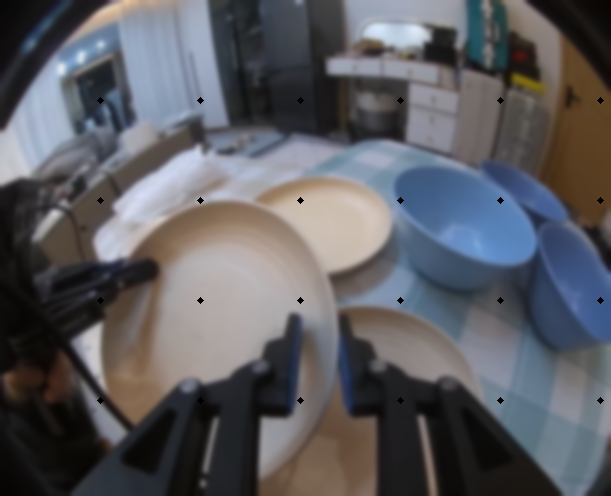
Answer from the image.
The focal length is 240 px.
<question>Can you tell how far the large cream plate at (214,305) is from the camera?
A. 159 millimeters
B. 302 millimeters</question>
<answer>A</answer>
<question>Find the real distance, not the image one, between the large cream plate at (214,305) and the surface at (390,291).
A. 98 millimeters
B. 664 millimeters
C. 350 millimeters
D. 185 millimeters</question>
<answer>D</answer>
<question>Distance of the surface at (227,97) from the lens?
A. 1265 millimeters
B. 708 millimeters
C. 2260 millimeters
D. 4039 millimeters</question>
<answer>C</answer>
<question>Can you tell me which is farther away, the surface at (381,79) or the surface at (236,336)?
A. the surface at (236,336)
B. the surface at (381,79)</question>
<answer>B</answer>
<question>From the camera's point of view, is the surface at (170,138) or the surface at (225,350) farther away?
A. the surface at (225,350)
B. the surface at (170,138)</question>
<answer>B</answer>
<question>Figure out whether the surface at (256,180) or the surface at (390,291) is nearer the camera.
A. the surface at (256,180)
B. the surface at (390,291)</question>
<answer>B</answer>
